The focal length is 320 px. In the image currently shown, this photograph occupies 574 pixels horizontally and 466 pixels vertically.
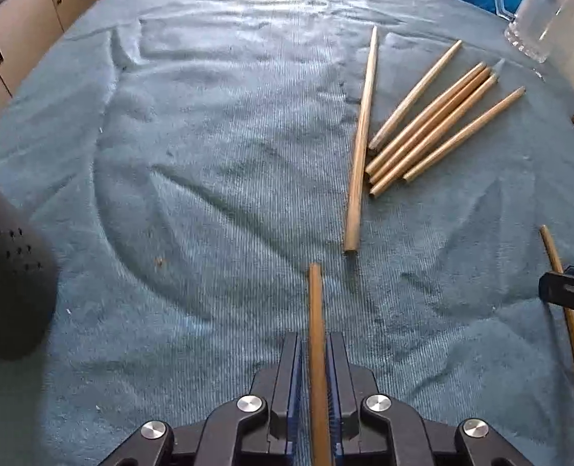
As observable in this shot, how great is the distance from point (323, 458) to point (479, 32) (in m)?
0.487

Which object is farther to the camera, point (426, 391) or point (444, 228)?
point (444, 228)

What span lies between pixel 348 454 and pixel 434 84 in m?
0.261

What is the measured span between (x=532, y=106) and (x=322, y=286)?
0.307 metres

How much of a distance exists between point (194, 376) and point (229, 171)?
102 mm

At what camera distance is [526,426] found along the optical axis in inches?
4.17

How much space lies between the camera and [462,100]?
0.211m

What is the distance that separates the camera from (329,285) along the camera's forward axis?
0.139 m

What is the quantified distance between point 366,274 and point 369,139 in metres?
0.087

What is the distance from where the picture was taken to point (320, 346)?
118 millimetres

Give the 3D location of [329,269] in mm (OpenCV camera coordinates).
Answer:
(19, 17, 142)

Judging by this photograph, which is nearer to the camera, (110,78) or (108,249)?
(108,249)

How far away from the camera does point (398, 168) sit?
16.6cm

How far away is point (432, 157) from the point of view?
0.174 metres

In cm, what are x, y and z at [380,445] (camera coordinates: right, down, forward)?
(2.2, 5.1, 6.0)

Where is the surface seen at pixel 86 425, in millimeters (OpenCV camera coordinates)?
(-93, 82, 99)

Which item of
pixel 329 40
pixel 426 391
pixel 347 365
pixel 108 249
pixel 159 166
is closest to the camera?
pixel 347 365

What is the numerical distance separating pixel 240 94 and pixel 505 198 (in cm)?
19.0

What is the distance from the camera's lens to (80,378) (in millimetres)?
109

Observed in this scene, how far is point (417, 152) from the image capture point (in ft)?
0.570

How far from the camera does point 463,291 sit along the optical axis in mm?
141

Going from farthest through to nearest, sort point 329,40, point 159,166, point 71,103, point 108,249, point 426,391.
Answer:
point 329,40 > point 71,103 > point 159,166 > point 108,249 > point 426,391

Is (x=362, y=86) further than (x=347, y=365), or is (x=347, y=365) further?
(x=362, y=86)
